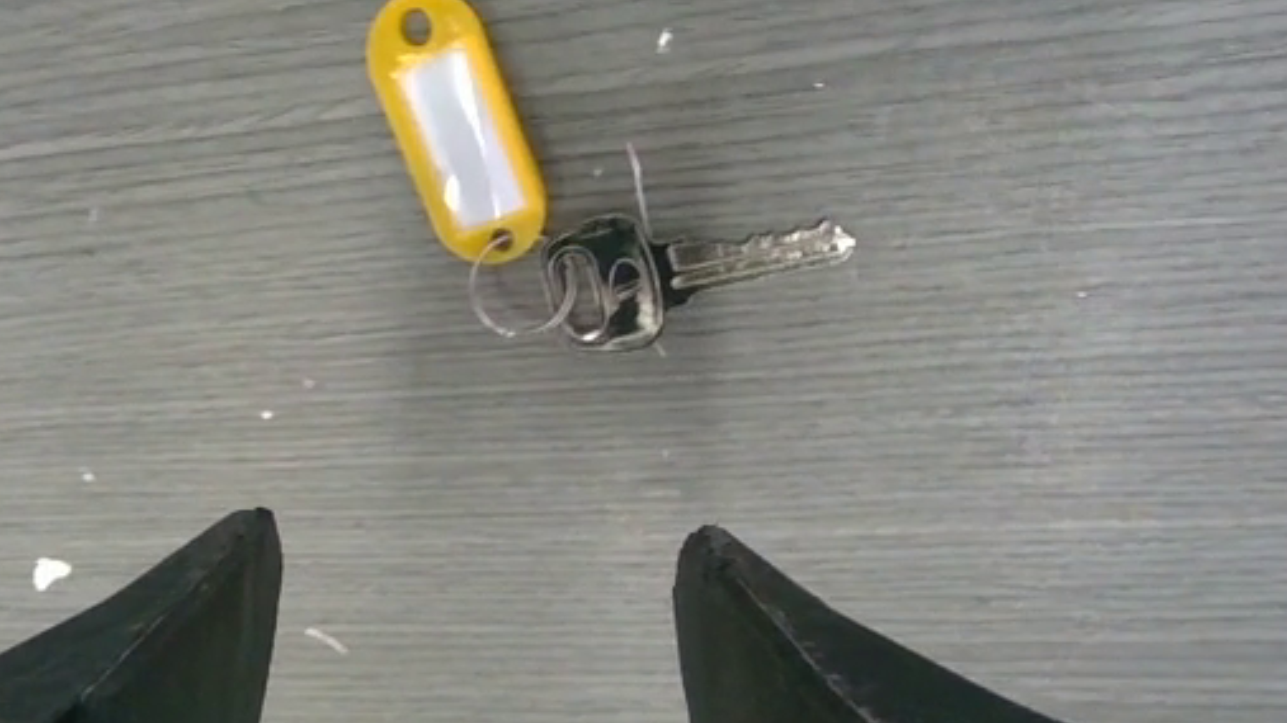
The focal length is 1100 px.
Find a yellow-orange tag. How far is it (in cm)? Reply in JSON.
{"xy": [430, 54], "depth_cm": 18.8}
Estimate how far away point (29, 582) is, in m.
0.24
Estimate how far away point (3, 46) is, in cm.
20.7
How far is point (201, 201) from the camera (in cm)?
20.9
